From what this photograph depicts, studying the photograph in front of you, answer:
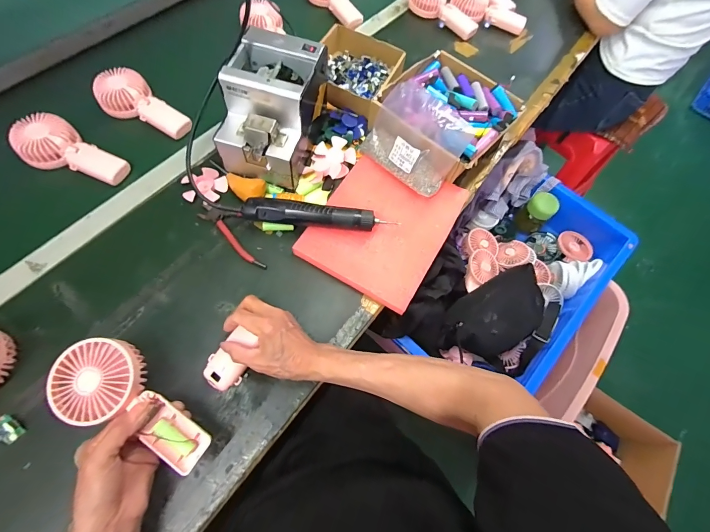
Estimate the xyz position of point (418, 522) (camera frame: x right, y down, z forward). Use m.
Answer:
(0.077, 0.311, 0.414)

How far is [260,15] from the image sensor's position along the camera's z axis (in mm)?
682

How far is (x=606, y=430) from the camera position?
3.278 feet

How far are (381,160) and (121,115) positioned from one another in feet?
1.533

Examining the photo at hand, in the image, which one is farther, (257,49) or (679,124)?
(679,124)

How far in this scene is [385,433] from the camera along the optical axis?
18.25 inches

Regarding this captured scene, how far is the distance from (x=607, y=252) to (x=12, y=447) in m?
1.112

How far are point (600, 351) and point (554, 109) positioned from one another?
2.107 ft

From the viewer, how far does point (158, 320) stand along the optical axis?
471 mm

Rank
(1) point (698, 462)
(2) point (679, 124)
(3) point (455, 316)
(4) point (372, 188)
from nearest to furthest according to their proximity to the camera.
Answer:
(4) point (372, 188), (3) point (455, 316), (1) point (698, 462), (2) point (679, 124)

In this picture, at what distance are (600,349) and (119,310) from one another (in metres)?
0.993

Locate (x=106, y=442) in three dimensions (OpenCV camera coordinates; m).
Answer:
(-0.246, 0.175, 0.332)

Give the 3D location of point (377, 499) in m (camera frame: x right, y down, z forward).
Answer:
(0.029, 0.297, 0.433)

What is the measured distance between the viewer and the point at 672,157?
1.552 meters

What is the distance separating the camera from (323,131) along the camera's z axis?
24.67 inches

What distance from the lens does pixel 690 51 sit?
0.781m

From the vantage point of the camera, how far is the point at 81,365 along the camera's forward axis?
36.3 cm

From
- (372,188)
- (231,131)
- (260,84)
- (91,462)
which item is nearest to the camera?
(91,462)

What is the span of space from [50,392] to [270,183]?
15.43 inches

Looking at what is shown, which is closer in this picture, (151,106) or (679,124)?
(151,106)

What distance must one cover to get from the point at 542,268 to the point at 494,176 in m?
0.254

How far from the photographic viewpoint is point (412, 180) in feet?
1.857

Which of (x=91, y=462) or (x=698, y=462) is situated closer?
(x=91, y=462)
